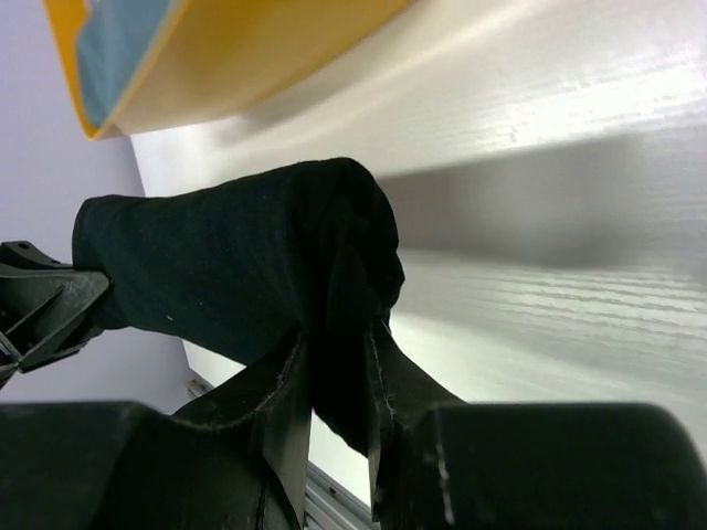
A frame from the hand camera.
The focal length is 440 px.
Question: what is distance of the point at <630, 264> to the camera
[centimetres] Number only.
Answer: 16.2

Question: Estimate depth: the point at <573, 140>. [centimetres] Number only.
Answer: 16.7

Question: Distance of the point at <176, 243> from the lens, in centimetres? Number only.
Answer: 18.3

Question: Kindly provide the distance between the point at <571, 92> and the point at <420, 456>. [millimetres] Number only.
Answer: 172

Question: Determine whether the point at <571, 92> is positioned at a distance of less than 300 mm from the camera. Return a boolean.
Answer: true

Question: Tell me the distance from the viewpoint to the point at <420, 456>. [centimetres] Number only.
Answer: 3.1

